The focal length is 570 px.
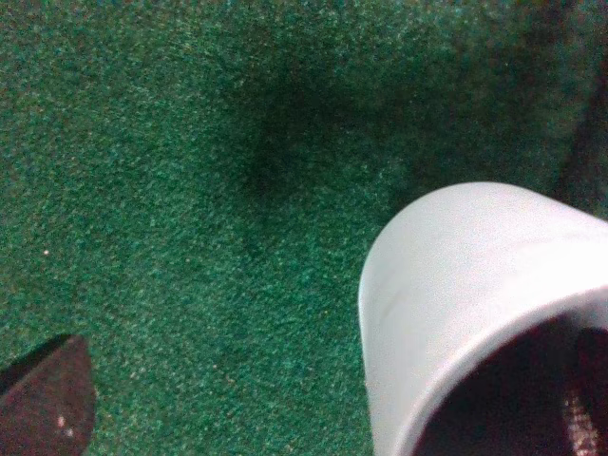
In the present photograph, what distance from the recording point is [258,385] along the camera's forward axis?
0.637 ft

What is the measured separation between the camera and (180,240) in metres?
0.189

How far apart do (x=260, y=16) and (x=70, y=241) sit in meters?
0.096

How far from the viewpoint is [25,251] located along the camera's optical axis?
195mm

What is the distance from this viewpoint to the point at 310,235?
0.605ft

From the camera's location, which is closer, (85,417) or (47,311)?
(85,417)

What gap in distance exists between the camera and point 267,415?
7.69 inches

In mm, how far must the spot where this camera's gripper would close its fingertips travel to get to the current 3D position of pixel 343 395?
73

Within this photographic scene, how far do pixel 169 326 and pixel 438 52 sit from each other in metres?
0.122

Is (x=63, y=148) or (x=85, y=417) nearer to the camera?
(x=85, y=417)

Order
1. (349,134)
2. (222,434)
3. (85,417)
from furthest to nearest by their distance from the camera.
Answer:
(222,434) → (349,134) → (85,417)

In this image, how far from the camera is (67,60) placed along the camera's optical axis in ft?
0.600

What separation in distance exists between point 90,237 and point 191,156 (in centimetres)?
4.4

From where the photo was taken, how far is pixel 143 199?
0.616ft

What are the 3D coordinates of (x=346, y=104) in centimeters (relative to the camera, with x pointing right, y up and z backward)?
(1.1, 3.9, -17.7)

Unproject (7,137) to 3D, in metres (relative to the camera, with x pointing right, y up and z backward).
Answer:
(-0.098, 0.031, -0.189)

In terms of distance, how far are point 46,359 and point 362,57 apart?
4.82 inches

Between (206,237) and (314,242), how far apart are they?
36 mm

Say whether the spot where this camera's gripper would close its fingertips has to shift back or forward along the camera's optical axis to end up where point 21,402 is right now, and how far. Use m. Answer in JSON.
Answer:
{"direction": "back", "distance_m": 0.043}

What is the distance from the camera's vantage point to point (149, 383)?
0.198 metres

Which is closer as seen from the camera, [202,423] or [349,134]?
[349,134]

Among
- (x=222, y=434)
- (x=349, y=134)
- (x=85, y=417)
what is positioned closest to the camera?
(x=85, y=417)

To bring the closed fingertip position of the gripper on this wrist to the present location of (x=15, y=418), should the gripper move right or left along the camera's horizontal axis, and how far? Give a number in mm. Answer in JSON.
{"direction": "left", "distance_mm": 43}

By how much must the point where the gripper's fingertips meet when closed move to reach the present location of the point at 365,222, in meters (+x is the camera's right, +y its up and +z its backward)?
(0.014, 0.033, -0.058)

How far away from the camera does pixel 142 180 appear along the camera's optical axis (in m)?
0.187

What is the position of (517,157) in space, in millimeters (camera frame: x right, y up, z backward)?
(62, 22, -174)

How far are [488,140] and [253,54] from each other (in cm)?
7.6
